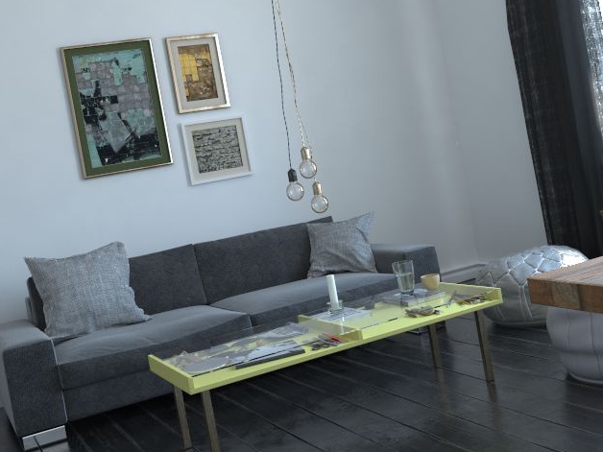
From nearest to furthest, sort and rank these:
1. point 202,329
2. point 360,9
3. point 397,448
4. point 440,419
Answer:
point 397,448
point 440,419
point 202,329
point 360,9

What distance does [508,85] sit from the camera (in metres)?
5.65

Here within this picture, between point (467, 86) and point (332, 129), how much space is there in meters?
1.06

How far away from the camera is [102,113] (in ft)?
17.4

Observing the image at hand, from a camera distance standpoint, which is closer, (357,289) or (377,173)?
(357,289)

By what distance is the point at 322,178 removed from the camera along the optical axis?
19.3 ft

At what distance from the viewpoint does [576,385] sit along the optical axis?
11.2 ft

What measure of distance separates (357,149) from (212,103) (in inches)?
43.4

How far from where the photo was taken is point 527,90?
17.3 ft

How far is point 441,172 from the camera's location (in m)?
6.27

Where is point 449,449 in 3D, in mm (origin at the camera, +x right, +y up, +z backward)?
(522, -783, -2994)

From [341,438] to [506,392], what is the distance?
2.37ft

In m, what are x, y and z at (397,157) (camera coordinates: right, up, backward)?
(0.70, 0.50, -6.12)

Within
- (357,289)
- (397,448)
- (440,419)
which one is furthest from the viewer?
(357,289)

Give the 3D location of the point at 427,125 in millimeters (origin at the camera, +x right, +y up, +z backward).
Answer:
(942, 752, -6229)

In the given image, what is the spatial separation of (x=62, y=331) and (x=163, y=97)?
1683mm

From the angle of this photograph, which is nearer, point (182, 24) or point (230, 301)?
point (230, 301)

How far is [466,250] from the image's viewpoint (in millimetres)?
6353

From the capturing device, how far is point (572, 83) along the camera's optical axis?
4.86 meters

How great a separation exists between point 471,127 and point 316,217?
1.35m

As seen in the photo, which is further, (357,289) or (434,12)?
(434,12)

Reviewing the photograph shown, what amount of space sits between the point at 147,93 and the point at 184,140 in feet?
1.24

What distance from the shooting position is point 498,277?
4.55 m
